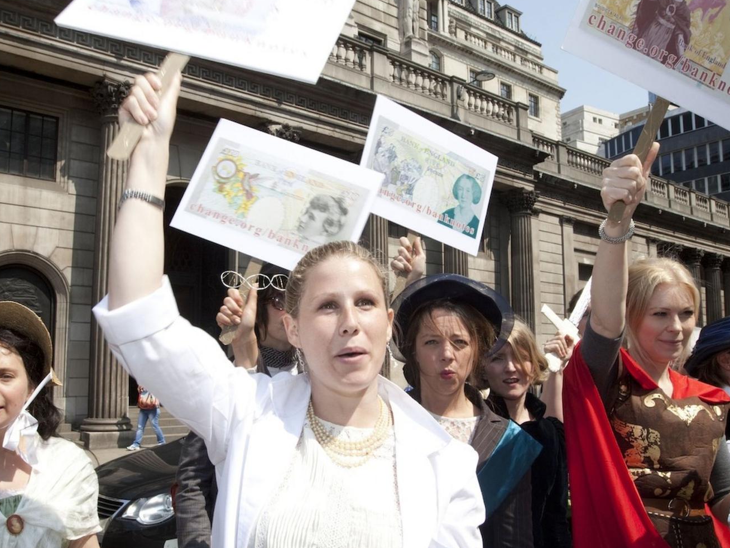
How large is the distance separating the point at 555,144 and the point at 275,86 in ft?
37.4

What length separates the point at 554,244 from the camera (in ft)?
72.7

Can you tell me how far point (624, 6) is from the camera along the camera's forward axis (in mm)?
2412

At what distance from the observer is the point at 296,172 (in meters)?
3.24

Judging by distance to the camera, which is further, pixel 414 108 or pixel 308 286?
pixel 414 108

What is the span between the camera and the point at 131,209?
166 centimetres

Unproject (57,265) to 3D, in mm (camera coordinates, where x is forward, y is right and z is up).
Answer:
(13906, -6228, 156)

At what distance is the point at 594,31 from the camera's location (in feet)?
7.93

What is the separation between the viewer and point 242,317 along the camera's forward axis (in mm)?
3164

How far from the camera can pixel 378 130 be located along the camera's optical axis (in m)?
3.73

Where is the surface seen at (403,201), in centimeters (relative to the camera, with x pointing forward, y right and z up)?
(361, 22, 40)

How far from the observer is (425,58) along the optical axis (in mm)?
26175

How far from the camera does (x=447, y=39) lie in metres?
31.6

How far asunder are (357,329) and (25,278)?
45.3 ft

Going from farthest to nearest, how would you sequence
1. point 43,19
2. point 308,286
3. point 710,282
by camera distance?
point 710,282 → point 43,19 → point 308,286

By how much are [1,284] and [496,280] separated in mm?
13612

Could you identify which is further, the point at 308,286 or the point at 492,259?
the point at 492,259

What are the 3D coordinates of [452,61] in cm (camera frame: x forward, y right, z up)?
(3238, 439, 1041)

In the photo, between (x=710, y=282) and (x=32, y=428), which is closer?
(x=32, y=428)

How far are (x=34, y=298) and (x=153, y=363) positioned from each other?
44.5 ft

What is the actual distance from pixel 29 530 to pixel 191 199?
5.08 feet

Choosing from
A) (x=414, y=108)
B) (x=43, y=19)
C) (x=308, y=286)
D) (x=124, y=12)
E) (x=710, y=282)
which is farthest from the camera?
(x=710, y=282)

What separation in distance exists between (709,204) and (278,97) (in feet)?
80.5
